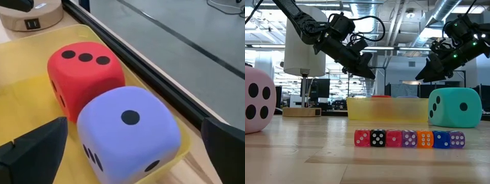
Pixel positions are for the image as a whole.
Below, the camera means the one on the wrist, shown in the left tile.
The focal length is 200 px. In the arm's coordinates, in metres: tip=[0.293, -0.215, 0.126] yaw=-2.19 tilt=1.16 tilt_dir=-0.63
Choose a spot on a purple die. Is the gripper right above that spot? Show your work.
Purple die: pixel (128, 134)
Going straight down, the gripper lands at: (126, 181)
Error right in the picture: about 0.001 m
Error up in the picture: about 0.033 m
Picture right, in the arm's axes = (cos(yaw), sin(yaw)) = (cos(-2.19), sin(-2.19)) = (-0.580, -0.814)
Picture up, in the arm's axes = (-sin(yaw), cos(yaw)) = (0.814, -0.580)
Move = error right * picture right + error up * picture up = 0.001 * (-0.580, -0.814) + 0.033 * (0.814, -0.580) = (0.026, -0.020) m
Goal = tip + move = (0.293, -0.215) + (0.026, -0.020) = (0.319, -0.235) m
Length of the move = sqrt(0.026^2 + (-0.020)^2) = 0.033 m
Lined up (within 0.02 m)? 0.033 >= 0.02, so no
